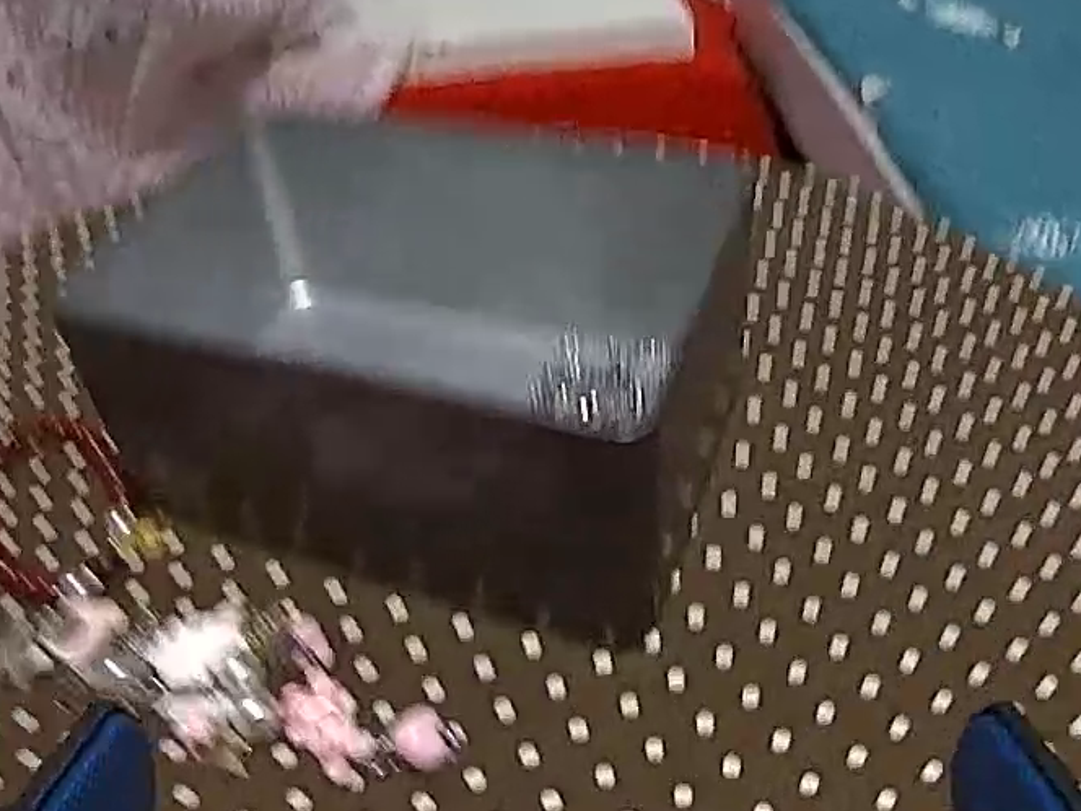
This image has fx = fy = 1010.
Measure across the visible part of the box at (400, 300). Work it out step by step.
Actual size ≈ 11.3 cm
Endpoints: (326, 559), (451, 127)
Apparent size = √((451 − 326)² + (559 − 127)²) = 450 px
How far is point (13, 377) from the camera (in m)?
0.298
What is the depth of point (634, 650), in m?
0.216
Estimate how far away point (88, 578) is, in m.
0.236
